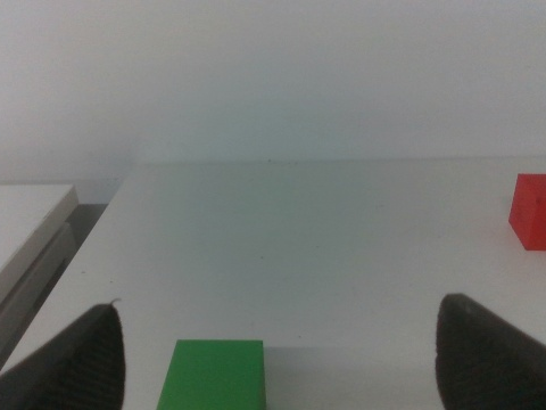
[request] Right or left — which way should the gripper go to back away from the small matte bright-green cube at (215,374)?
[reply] right
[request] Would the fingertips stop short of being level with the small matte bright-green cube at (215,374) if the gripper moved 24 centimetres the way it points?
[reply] nope
